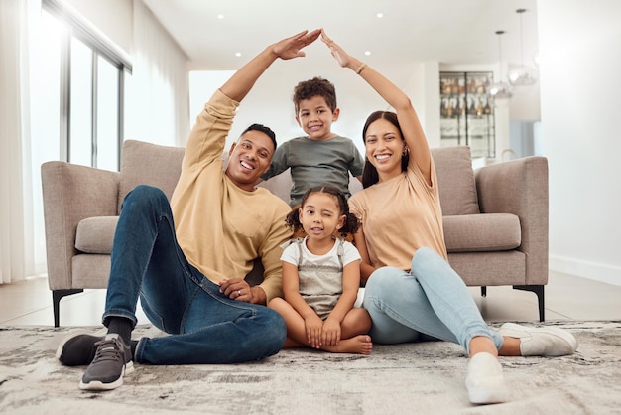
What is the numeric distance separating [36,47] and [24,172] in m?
1.00

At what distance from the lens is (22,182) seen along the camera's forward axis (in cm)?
364

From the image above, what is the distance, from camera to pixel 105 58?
5582mm

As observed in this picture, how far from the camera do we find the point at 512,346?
135cm

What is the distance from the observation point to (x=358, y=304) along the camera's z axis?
60.1 inches

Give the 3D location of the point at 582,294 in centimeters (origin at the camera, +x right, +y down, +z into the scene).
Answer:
(143, 46, 269)

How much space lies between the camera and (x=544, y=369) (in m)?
1.23

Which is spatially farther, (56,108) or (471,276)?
(56,108)

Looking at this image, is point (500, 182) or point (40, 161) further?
point (40, 161)

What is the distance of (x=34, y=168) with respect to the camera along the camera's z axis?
13.0 feet

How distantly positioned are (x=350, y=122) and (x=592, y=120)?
596 centimetres

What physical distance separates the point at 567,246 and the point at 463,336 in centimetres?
305

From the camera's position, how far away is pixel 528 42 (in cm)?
652

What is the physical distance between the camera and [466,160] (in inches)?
99.0

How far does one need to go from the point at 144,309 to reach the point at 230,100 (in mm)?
686

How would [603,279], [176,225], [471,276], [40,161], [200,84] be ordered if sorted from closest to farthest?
[176,225], [471,276], [603,279], [40,161], [200,84]

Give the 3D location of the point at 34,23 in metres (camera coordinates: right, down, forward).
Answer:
(-2.08, -1.39, 3.86)

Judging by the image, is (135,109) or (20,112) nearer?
(20,112)

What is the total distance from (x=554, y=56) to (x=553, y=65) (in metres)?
0.07

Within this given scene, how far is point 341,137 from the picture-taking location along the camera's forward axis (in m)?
2.05

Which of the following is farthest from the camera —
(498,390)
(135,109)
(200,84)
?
(200,84)

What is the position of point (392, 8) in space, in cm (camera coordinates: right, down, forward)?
(86, -209, 539)

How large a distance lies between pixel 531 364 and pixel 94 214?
5.74 feet
